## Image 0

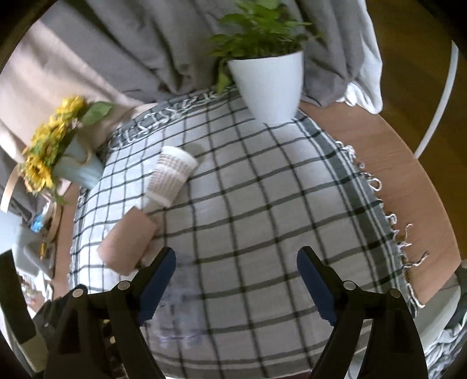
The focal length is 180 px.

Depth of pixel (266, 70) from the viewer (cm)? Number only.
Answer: 22.8
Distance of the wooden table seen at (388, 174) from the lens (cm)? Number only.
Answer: 23.5
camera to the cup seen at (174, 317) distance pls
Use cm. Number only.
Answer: 21.5
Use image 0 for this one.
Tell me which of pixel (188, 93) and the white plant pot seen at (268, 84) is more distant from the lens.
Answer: pixel (188, 93)
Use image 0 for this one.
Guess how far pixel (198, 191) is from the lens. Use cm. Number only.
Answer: 31.0
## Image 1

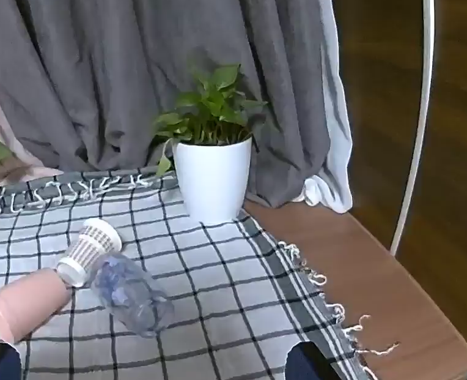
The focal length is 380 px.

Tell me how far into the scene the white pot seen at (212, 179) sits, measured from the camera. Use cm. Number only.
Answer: 63.9
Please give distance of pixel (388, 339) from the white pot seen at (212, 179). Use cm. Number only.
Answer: 37.6
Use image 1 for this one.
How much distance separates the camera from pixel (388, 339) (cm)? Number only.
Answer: 45.1
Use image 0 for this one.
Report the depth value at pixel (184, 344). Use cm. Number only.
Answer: 19.1
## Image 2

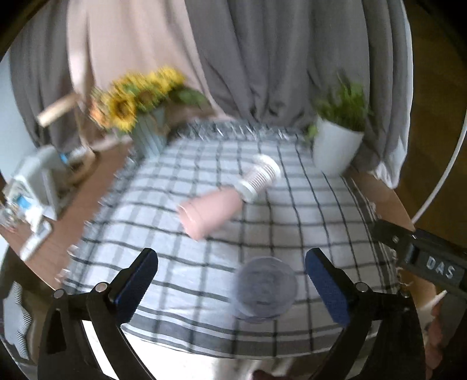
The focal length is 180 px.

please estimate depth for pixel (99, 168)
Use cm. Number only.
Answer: 50.5
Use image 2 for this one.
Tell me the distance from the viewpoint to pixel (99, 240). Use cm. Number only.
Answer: 31.0
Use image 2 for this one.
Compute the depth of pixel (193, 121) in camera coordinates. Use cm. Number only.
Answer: 58.4
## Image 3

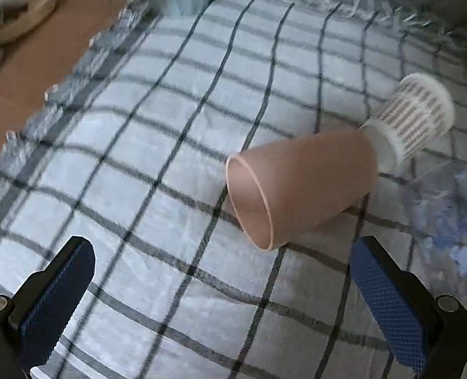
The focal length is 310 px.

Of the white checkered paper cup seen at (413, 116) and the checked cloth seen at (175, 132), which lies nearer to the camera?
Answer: white checkered paper cup
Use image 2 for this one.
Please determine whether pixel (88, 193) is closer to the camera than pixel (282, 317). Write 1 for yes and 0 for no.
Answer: 0
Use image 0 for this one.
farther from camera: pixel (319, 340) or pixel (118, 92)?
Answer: pixel (118, 92)
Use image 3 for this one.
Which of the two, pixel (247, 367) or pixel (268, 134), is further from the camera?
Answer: pixel (268, 134)
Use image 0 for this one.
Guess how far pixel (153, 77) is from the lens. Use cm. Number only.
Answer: 34.9
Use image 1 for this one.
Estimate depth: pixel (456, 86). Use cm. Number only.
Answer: 43.7
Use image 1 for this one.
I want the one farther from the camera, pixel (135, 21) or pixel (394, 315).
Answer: pixel (135, 21)
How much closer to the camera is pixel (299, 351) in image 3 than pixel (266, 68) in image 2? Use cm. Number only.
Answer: 22.2
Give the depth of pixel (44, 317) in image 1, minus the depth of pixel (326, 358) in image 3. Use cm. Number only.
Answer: 22.8
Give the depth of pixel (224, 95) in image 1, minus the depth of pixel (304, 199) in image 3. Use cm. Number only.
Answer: 39.3
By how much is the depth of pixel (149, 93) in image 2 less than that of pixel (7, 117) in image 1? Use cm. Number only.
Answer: 36.4
